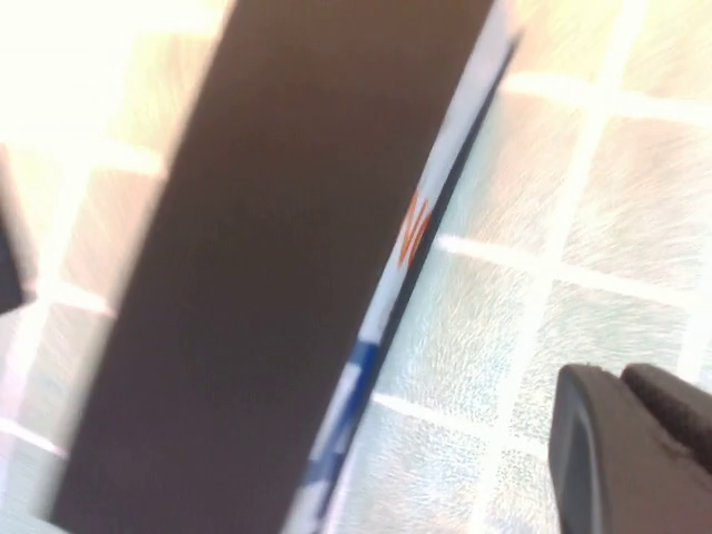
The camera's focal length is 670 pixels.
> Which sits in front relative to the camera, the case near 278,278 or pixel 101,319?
It looks like the case near 278,278 is nearer.
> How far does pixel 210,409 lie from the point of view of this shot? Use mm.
Depth: 175 mm.
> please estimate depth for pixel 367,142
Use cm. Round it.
Depth: 17 cm.
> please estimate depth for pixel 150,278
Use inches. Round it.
7 in.
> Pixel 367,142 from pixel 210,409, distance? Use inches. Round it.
Close to 3 in.
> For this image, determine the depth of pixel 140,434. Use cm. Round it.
Estimated at 18 cm.
